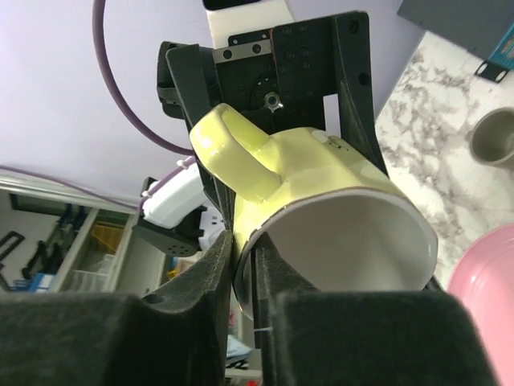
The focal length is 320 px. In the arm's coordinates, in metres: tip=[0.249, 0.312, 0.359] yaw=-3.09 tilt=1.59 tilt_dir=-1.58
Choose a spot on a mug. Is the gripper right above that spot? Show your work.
Mug: pixel (336, 219)
Where the gripper would land: (356, 258)
Gap right in the image ≈ 0.007 m, ignoring height (the point only appears left of the landing spot because of the viewpoint)
Gap up in the image ≈ 0.018 m
Image right, in the arm's axes = (cos(yaw), sin(yaw)) = (cos(-3.09), sin(-3.09)) = (-0.999, -0.052)
Image up, in the arm's axes = (-sin(yaw), cos(yaw)) = (0.052, -0.999)
Move = gap right · image right + gap up · image up = 0.007 · (-0.999, -0.052) + 0.018 · (0.052, -0.999) = (-0.006, -0.018) m
Goal = tip + move = (0.249, 0.312) + (-0.006, -0.018) = (0.243, 0.294) m
Length of the move = √((-0.006)² + (-0.018)²) = 0.019 m
Lined up (within 0.02 m)? 0.019 < 0.02, so yes
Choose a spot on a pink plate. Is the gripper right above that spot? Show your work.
Pink plate: pixel (483, 277)
Where the gripper would land: (356, 258)
Gap right in the image ≈ -0.093 m, ignoring height (the point only appears right of the landing spot because of the viewpoint)
Gap up in the image ≈ 0.081 m, ignoring height (the point only appears below the landing spot because of the viewpoint)
Image right, in the arm's axes = (cos(yaw), sin(yaw)) = (cos(-3.09), sin(-3.09)) = (-0.999, -0.052)
Image up, in the arm's axes = (-sin(yaw), cos(yaw)) = (0.052, -0.999)
Move = gap right · image right + gap up · image up = -0.093 · (-0.999, -0.052) + 0.081 · (0.052, -0.999) = (0.097, -0.076) m
Goal = tip + move = (0.249, 0.312) + (0.097, -0.076) = (0.346, 0.236) m
Length of the move = √(0.097² + (-0.076)²) = 0.123 m
Lined up (within 0.02 m)? 0.123 ≥ 0.02, so no
